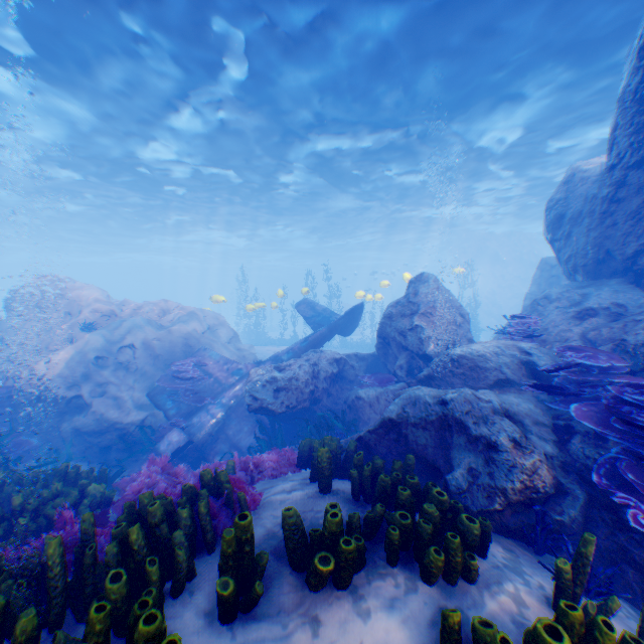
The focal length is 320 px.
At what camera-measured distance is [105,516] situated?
4.34 m

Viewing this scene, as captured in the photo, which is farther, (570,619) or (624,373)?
(624,373)

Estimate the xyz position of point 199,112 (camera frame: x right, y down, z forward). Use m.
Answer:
(-5.43, -9.32, 14.30)

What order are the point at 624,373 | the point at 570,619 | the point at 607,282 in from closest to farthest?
the point at 570,619 → the point at 624,373 → the point at 607,282

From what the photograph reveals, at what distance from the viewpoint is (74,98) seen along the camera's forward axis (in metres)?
13.3

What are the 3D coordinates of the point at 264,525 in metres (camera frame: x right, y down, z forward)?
(-0.69, 2.42, 3.83)

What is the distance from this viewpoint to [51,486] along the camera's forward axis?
19.0ft

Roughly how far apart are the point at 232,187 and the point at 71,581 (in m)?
24.4

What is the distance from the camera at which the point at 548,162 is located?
19.5 meters

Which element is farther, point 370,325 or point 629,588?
point 370,325

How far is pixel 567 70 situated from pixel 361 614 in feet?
56.4

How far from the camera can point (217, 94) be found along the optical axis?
42.9 ft

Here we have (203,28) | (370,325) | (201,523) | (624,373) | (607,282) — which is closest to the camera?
(201,523)

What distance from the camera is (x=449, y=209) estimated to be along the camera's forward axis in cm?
2930

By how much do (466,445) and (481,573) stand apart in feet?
5.40

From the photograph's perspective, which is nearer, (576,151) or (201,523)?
(201,523)

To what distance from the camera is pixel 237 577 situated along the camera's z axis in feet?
8.88

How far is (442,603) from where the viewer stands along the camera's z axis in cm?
273

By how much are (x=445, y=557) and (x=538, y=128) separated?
19.7m

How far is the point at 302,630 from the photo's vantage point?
256 cm

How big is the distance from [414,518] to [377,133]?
17256 mm

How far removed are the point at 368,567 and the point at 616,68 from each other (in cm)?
1775

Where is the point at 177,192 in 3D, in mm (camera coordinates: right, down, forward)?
(-11015, -9863, 24562)
